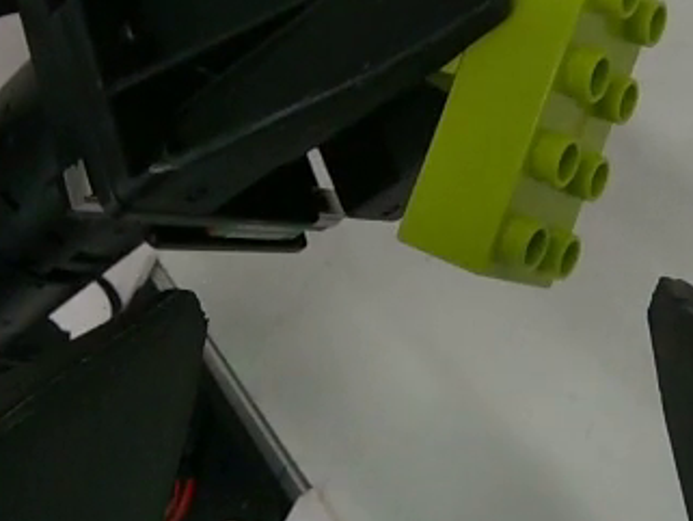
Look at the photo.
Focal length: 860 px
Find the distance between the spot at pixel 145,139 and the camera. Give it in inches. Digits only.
6.9

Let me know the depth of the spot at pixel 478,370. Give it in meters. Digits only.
0.330

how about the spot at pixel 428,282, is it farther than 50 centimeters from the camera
nope

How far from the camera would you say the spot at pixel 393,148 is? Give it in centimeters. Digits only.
20.3

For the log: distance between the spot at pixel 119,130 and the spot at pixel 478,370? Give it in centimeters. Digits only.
19.7

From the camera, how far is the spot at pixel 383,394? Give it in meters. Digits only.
0.367

